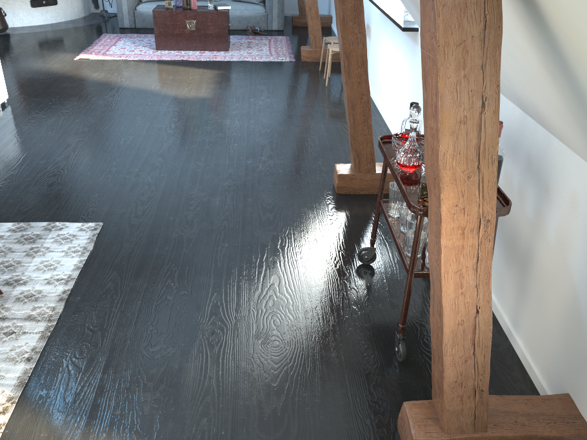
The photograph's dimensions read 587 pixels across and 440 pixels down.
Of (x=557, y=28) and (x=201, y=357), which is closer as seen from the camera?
(x=557, y=28)

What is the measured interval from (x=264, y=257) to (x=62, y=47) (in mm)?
5528

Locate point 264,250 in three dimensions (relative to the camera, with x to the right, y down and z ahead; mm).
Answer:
(-160, 167, 3193)

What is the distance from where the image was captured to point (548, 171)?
7.27ft

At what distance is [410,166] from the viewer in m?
2.38

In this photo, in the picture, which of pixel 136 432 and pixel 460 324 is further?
pixel 136 432

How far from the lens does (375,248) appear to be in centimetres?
302

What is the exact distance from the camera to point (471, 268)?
62.9 inches

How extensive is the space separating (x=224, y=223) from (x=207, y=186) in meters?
0.53

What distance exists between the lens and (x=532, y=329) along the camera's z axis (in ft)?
7.77

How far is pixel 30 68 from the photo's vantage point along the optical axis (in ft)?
20.9

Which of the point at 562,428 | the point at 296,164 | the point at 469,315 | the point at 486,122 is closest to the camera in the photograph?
the point at 486,122

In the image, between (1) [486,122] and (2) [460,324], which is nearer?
(1) [486,122]

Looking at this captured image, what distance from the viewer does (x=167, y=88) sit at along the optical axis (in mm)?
5817

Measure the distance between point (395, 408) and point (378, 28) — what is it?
4099mm

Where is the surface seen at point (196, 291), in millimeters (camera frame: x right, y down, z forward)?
(-480, 353, 2848)

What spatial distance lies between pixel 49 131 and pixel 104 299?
247 cm

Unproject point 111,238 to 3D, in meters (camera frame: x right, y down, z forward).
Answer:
(-1.03, 0.10, 3.27)

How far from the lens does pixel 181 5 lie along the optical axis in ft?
23.7

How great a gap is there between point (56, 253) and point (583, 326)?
2.56 metres

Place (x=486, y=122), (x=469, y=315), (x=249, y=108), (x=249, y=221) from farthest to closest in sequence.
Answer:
(x=249, y=108)
(x=249, y=221)
(x=469, y=315)
(x=486, y=122)

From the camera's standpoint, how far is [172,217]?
3.49m

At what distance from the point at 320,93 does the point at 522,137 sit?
3.54 metres
